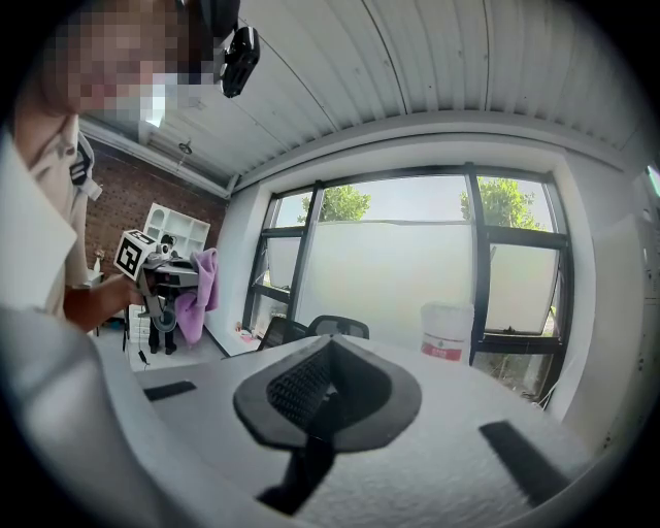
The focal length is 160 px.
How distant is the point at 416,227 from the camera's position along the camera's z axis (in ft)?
4.202

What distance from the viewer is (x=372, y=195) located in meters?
1.582

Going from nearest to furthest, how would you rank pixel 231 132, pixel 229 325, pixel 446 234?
pixel 446 234 < pixel 231 132 < pixel 229 325

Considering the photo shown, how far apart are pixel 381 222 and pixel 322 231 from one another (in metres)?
0.676

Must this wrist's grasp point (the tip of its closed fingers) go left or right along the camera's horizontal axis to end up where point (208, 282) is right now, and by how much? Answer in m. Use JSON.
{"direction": "left", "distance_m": 0.202}

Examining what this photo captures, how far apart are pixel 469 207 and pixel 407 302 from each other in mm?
997

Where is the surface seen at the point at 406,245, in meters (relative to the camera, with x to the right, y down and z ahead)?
(0.665, -0.115, 1.293)

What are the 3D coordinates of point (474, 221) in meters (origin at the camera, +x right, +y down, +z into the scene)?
(1.139, -0.300, 0.958)

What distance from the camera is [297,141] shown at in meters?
1.619

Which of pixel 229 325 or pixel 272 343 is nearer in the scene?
pixel 272 343

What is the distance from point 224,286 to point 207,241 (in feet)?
3.440

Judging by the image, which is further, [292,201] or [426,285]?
[292,201]

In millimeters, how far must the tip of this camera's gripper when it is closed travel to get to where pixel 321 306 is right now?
1551

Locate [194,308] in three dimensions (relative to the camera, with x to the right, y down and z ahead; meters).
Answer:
(-0.245, 0.089, 0.216)

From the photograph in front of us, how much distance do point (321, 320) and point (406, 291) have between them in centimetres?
80.3

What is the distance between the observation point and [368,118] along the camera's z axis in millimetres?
1184

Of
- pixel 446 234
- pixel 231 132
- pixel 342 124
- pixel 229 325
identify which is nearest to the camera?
pixel 446 234

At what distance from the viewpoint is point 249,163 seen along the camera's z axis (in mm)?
2063

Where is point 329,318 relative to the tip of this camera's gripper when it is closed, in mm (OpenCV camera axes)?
(-6, 271, 707)

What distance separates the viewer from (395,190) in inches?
57.73

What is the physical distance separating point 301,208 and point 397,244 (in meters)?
1.367

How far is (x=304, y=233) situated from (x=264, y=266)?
907 millimetres

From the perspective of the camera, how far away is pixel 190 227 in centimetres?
194.8

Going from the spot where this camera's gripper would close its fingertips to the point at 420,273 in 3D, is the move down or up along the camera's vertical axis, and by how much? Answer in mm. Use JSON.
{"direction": "down", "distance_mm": 72}

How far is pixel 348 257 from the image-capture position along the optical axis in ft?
5.100

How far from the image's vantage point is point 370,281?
1.391 metres
